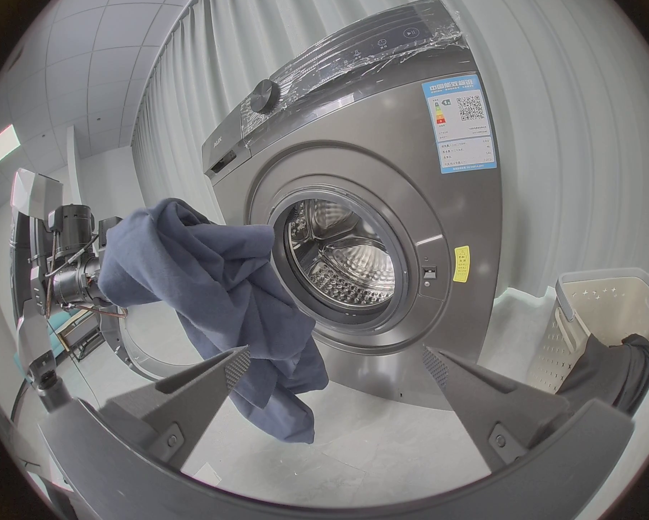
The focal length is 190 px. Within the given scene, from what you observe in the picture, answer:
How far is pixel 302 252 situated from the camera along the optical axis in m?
0.633

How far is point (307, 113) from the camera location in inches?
8.89

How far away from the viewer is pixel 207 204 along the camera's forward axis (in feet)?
4.478

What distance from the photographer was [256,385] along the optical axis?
0.190 metres

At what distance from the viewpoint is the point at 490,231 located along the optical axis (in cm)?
17.6

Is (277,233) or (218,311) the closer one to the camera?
(218,311)

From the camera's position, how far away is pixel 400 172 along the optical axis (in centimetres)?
21.0

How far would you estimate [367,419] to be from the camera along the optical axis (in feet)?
1.447

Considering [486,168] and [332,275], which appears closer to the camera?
[486,168]

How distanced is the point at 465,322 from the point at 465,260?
0.112m

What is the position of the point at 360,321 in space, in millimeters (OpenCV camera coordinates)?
(79, 136, 397)

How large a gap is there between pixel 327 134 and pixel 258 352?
28.2 centimetres

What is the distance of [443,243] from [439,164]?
0.336 feet

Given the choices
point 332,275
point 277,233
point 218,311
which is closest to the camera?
point 218,311

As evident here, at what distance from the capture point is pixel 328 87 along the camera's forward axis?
18.9 centimetres

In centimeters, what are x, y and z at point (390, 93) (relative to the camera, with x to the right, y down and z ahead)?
(7.5, -19.5, 16.4)

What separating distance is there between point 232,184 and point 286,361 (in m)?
0.385

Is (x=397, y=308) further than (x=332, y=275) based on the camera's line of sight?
No

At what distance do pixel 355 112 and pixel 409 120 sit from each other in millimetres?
70

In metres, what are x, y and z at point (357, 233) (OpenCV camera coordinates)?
(0.113, -0.089, 0.625)

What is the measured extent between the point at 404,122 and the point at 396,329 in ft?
1.112

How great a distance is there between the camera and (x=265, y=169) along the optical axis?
12.75 inches

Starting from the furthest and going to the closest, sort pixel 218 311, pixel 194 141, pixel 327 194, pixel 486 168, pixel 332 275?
1. pixel 194 141
2. pixel 332 275
3. pixel 327 194
4. pixel 486 168
5. pixel 218 311
